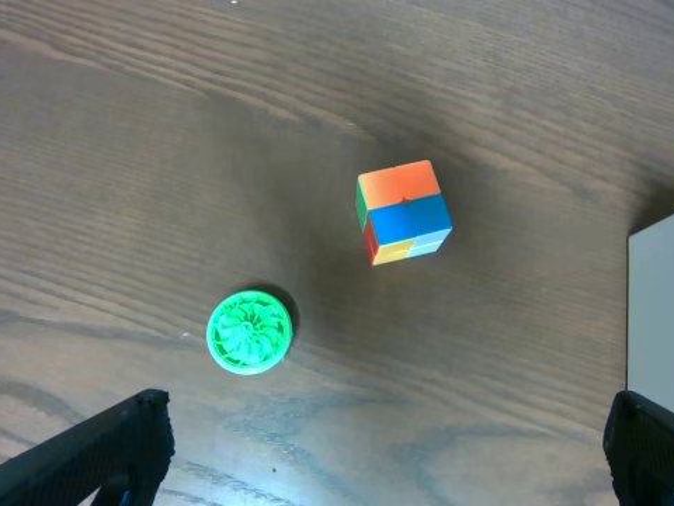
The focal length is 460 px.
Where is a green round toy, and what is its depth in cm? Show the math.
Pixel: (249, 325)
Edges: (207, 333), (292, 333)
Size in pixels = 292 - 207 = 85 px
Actual size ~ 5.2 cm
Distance = focal length * actual size / size in pixels = 460 * 5.2 / 85 = 28.1 cm
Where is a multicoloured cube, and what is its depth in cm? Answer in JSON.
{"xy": [402, 210], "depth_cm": 28.7}
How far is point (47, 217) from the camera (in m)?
0.310
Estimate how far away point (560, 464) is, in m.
0.303
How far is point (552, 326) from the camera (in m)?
0.329
